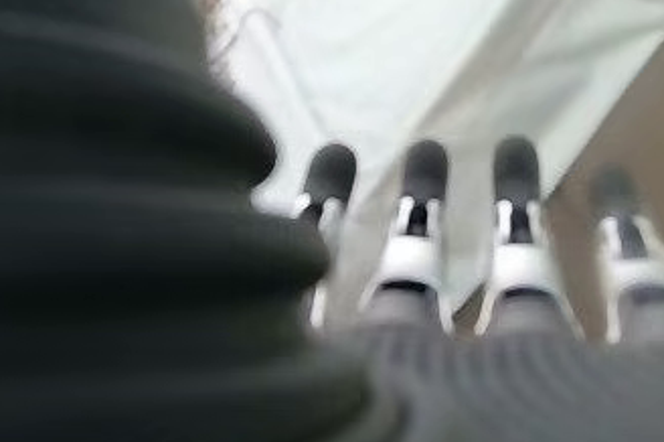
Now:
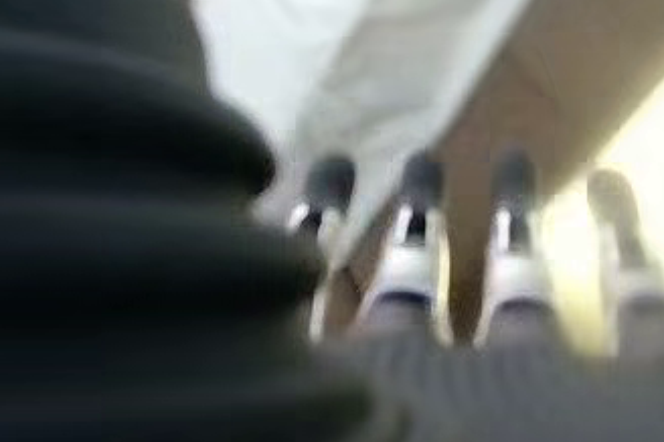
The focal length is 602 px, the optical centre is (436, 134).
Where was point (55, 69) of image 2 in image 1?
on the gripper
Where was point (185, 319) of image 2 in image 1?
on the gripper
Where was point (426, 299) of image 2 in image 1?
on the gripper
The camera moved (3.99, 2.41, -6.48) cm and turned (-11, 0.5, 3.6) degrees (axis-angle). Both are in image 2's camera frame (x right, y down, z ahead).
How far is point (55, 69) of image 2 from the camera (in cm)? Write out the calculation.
In image 1: it moves with the camera, so can't triangulate
Estimated depth ≈ 5.0 cm
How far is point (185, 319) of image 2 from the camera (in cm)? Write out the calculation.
In image 1: it moves with the camera, so can't triangulate
Estimated depth ≈ 5.6 cm
